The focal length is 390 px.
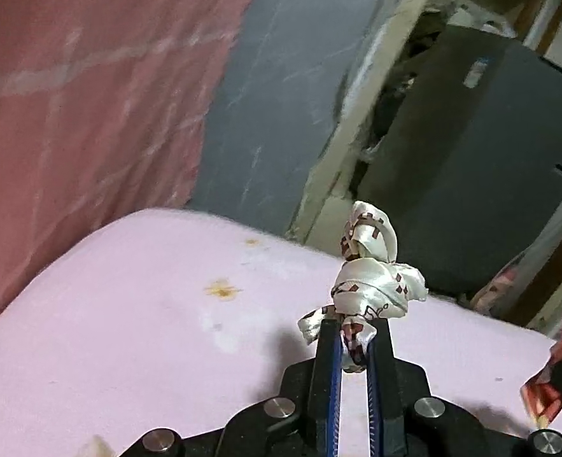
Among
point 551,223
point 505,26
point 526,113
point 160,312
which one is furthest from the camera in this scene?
point 505,26

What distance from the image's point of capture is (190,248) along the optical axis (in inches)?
9.25

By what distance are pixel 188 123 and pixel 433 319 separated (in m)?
0.339

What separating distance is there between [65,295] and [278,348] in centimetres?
11.5

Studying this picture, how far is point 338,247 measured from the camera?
132.4 cm

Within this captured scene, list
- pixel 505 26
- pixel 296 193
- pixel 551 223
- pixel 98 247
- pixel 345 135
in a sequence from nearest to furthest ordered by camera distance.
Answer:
pixel 98 247
pixel 345 135
pixel 296 193
pixel 551 223
pixel 505 26

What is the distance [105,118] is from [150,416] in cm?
18.2

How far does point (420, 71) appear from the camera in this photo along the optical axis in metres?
1.319

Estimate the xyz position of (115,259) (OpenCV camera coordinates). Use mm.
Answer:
(-95, 17, 208)

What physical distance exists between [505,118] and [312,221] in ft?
2.156

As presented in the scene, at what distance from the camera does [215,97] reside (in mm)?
605

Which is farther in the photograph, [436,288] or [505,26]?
[505,26]

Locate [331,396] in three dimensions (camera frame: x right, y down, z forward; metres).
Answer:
(0.010, 0.038, 0.082)

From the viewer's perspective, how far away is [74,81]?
0.550ft

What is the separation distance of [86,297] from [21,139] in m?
0.083

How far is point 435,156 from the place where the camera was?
41.99 inches

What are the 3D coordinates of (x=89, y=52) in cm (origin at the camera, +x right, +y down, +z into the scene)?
(-10.1, -8.7, 16.8)

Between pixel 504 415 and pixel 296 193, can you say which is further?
pixel 296 193

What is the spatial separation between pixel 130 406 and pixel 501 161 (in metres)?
1.135

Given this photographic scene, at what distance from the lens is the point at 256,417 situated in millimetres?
74

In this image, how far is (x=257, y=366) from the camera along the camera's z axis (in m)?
0.182

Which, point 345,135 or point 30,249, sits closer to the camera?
point 30,249

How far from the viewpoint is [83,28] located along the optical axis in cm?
14.9
